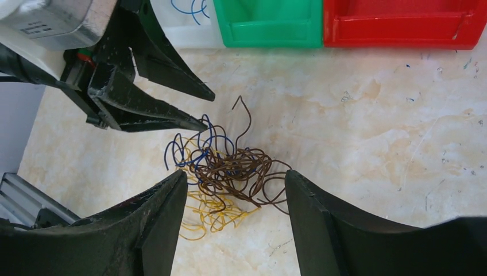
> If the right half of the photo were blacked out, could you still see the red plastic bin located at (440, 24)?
no
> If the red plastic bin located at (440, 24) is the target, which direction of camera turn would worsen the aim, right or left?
left
